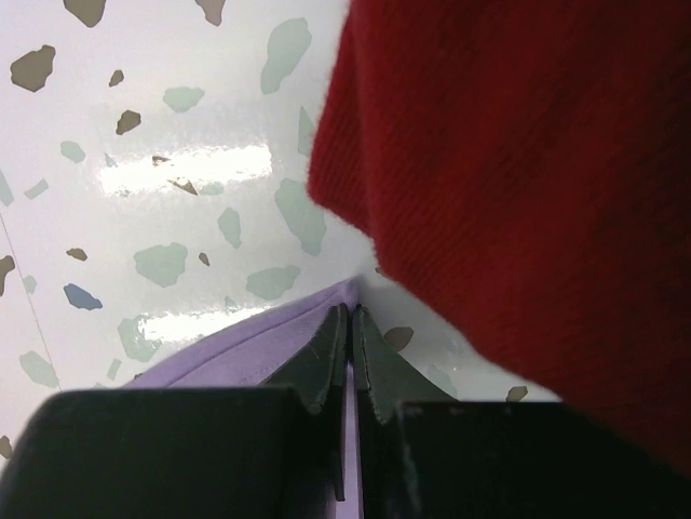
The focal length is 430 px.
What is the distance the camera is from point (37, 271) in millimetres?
163

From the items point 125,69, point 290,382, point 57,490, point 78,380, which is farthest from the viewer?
point 78,380

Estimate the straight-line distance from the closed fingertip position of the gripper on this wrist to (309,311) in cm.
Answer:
1.5

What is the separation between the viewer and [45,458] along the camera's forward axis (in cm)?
3.1

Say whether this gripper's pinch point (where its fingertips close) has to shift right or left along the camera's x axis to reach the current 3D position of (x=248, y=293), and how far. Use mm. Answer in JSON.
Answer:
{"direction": "left", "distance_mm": 37}

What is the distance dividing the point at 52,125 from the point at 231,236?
0.07m

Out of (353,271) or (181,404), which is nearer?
(181,404)

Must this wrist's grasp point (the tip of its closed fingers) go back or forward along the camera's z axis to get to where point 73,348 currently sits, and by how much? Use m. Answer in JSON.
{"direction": "forward", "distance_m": 0.022}

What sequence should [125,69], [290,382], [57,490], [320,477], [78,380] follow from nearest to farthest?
[57,490]
[320,477]
[290,382]
[125,69]
[78,380]

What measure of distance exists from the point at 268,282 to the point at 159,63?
8.0 cm

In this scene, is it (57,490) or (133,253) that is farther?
(133,253)

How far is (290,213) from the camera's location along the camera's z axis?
0.14m

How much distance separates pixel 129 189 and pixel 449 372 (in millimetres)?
132

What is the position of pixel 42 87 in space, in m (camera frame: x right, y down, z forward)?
(-0.105, -0.060, 0.142)

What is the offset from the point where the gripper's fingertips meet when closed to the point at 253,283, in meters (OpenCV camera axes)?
(-0.035, -0.012, 0.004)

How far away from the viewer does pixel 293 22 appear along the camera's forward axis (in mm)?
128

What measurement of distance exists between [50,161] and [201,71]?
0.216 feet

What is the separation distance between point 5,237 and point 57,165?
1.51 inches

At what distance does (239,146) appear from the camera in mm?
140

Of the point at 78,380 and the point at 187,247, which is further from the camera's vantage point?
the point at 78,380

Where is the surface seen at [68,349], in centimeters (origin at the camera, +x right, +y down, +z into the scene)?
(-11.6, 3.4, 17.1)

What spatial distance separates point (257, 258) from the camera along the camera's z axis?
15.1 centimetres

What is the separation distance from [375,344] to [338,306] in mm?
41

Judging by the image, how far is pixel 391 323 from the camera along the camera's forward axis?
0.499ft

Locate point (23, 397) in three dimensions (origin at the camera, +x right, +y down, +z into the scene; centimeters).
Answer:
(-14.3, 5.6, 18.1)

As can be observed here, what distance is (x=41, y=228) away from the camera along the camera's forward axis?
15.7cm

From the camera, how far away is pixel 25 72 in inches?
5.55
